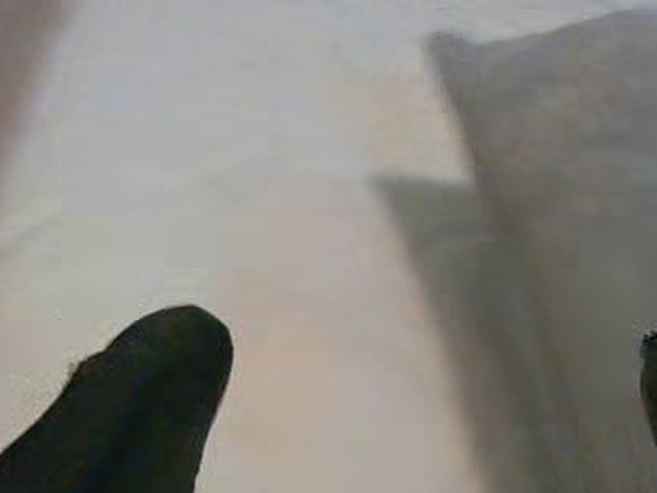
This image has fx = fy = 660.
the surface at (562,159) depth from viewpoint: 0.263 m
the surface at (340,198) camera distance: 0.361 m
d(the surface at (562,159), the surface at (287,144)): 0.175 m
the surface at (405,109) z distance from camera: 0.438 m
